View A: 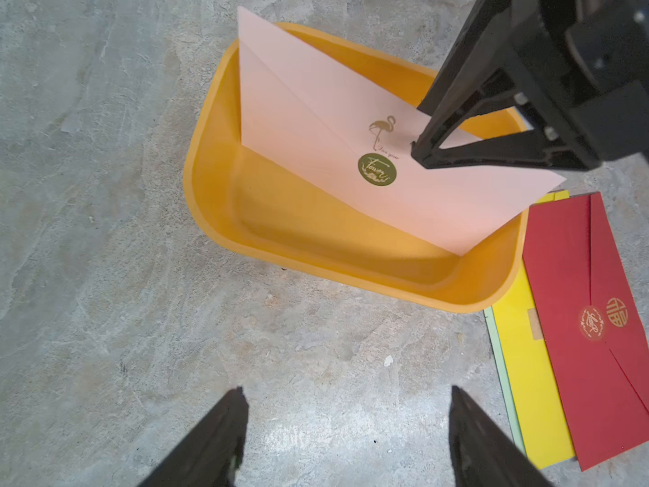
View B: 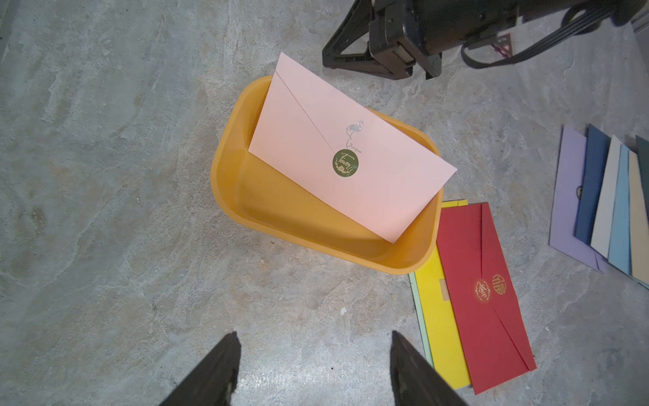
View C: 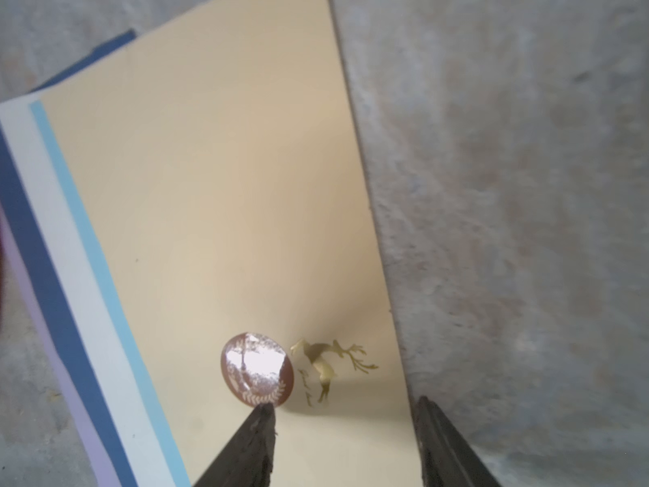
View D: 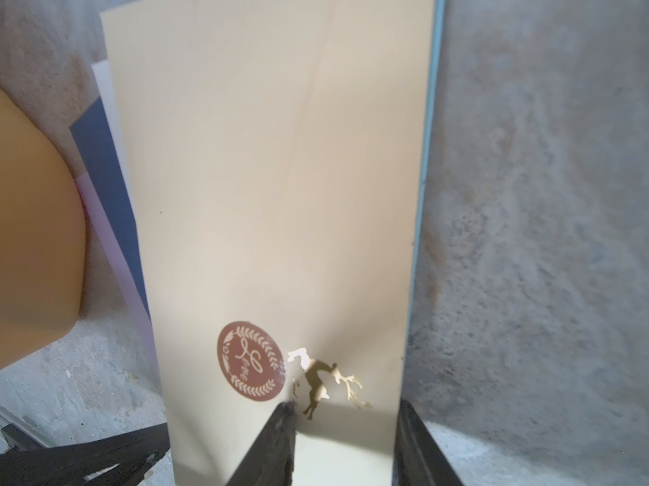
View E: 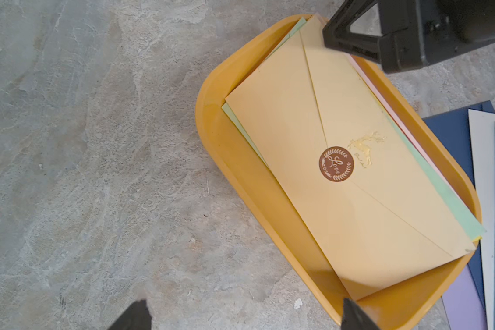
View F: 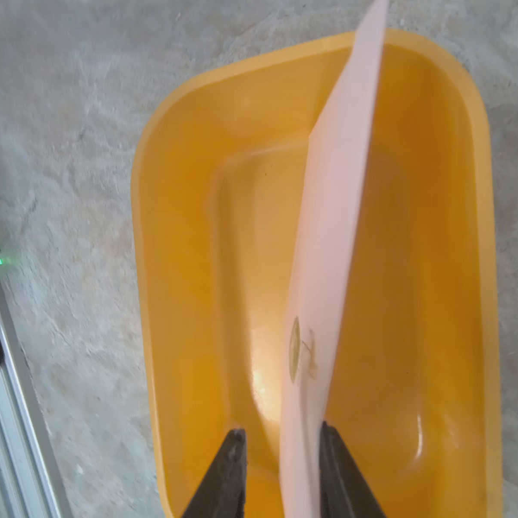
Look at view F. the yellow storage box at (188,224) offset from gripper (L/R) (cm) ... left: 6.4
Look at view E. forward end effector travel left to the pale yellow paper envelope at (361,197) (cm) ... 14.9
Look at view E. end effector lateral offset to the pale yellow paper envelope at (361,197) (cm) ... right: 10.1
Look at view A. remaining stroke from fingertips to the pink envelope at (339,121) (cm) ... 15.8
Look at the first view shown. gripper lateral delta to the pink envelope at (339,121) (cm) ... left: 0.7
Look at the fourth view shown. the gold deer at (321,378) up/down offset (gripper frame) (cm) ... up: 1.2
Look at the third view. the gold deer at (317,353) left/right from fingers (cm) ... left: 1.0
